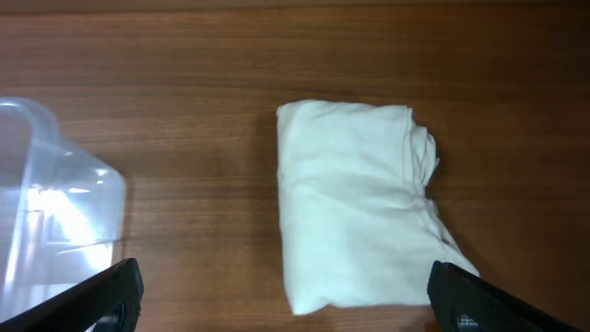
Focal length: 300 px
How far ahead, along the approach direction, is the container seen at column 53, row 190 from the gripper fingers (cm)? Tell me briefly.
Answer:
Close to 9.9 centimetres.
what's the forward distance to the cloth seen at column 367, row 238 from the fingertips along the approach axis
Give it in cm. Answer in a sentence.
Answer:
That'd be 12.7 centimetres.
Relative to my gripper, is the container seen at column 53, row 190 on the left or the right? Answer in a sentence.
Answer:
It's left for the container seen at column 53, row 190.
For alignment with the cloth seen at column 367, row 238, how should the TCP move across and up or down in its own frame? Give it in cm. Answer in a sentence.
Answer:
The in-plane displacement from the gripper axis to the cloth seen at column 367, row 238 amounts to 6.1 centimetres to the right and 8.6 centimetres down.
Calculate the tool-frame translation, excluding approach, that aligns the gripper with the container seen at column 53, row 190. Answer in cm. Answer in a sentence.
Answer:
It's 15.9 centimetres to the left and 2.6 centimetres down.
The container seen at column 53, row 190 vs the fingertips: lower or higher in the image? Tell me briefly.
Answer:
The container seen at column 53, row 190 is higher in the image.
